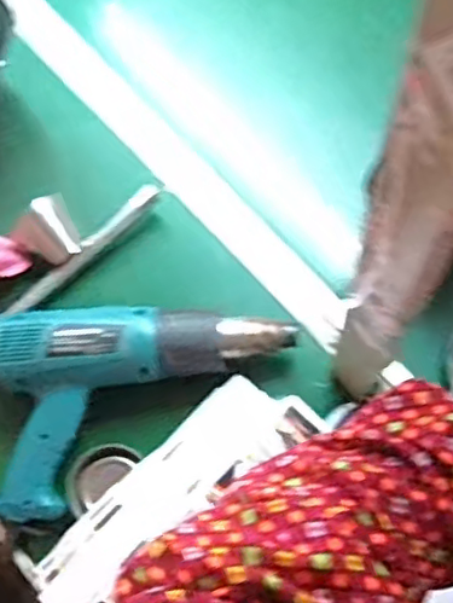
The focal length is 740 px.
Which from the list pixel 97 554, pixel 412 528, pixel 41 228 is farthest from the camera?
pixel 41 228

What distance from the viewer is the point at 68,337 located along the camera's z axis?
62.7cm

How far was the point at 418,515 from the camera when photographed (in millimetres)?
351

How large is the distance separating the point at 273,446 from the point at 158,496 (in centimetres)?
10.6

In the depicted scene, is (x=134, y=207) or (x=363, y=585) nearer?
(x=363, y=585)

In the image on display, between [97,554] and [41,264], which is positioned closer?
[97,554]

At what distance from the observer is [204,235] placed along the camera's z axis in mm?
730

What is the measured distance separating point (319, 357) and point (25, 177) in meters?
0.355

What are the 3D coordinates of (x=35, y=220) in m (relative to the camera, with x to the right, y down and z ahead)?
(-0.180, -0.074, 0.709)

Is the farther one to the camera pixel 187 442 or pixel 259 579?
pixel 187 442

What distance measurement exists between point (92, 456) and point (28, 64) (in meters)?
0.418

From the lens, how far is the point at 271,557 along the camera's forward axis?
316mm

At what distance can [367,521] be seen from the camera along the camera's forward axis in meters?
0.341

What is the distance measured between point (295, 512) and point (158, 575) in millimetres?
68

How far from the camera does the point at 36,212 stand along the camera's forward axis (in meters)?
0.707

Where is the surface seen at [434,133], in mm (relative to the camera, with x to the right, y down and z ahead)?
(74, -59, 272)

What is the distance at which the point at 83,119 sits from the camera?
2.573ft

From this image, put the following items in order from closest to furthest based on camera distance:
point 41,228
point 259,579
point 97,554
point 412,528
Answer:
1. point 259,579
2. point 412,528
3. point 97,554
4. point 41,228

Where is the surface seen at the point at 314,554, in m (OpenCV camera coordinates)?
(0.039, 0.112, 0.317)

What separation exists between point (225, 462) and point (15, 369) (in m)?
0.195

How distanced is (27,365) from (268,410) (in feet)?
0.683

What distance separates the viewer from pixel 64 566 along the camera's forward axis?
622 millimetres

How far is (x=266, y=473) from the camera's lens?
385 millimetres
